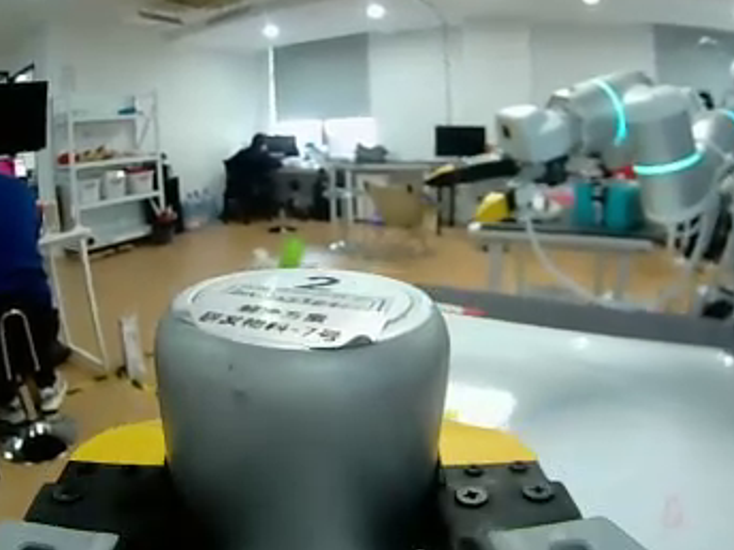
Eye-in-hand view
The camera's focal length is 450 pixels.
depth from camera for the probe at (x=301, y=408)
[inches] 2.6 in.
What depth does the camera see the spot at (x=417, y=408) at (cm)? 7.5 cm.
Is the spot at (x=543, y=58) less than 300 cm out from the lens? No.
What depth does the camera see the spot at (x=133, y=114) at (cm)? 428.6 cm.
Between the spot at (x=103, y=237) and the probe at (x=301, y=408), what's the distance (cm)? 499.7 cm.
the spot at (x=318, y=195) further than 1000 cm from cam No.
